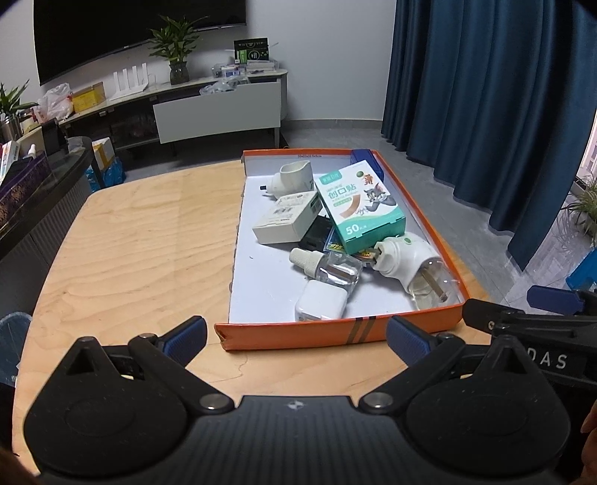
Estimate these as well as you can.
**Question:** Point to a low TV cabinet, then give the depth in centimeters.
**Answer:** 208,108, 109.2cm

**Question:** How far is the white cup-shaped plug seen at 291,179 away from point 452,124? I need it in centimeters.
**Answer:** ~113.6cm.

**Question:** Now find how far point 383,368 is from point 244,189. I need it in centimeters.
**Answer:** ~33.2cm.

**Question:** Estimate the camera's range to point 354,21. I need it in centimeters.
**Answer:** ~119.2cm.

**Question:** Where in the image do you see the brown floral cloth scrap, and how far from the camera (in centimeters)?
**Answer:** Not visible.

